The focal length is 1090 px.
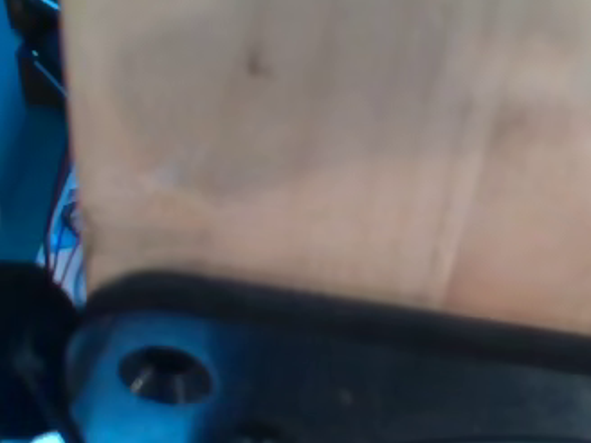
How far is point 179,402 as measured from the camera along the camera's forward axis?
0.466ft

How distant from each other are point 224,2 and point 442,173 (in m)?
0.03

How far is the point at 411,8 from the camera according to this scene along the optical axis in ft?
0.34

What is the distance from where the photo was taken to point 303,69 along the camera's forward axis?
10.9 cm

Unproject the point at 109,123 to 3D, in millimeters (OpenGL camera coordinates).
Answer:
(-20, 10, -117)

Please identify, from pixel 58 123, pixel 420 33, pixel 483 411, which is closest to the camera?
pixel 420 33

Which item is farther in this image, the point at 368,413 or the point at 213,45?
the point at 368,413

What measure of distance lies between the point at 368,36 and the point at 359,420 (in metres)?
0.05

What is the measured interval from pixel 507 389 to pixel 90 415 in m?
0.06

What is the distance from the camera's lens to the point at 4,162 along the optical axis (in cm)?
114.0

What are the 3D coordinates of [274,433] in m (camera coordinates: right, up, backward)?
(-0.003, -0.028, -0.144)

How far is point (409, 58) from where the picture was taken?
107 millimetres

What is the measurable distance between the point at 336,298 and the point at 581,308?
0.03 m

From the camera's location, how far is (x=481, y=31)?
104 mm

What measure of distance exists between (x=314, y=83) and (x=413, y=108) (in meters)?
0.01

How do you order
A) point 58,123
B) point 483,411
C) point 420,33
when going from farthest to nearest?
1. point 58,123
2. point 483,411
3. point 420,33

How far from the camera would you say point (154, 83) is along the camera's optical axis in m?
0.11

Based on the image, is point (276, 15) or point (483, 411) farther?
point (483, 411)

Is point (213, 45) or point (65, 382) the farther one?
point (65, 382)

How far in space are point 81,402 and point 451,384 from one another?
1.93 inches

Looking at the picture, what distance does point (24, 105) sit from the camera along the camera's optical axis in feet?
3.83

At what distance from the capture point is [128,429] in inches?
5.80

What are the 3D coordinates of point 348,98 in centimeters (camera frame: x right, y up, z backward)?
(0.5, 1.2, -11.1)
